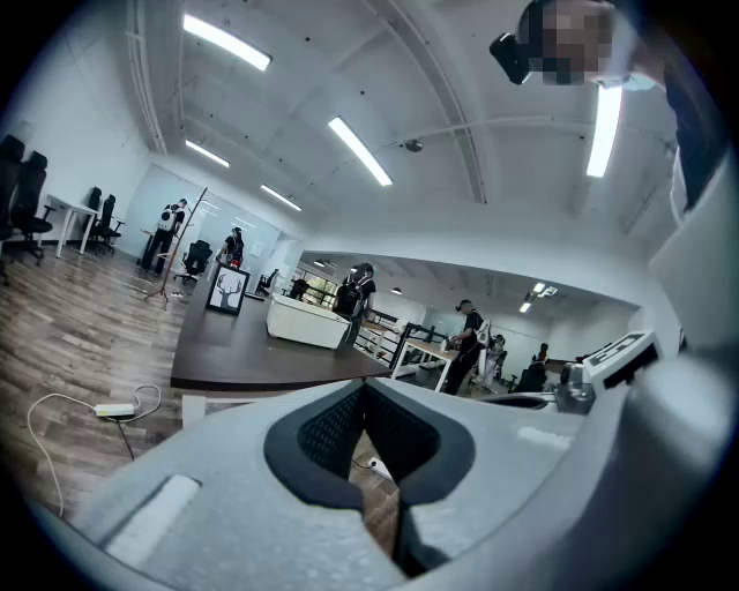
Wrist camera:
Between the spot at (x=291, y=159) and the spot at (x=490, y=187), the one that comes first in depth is the spot at (x=490, y=187).
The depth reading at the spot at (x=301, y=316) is 0.69 meters.
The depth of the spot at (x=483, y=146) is 1.71 meters.
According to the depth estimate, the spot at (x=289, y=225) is 5.01 meters from the camera.
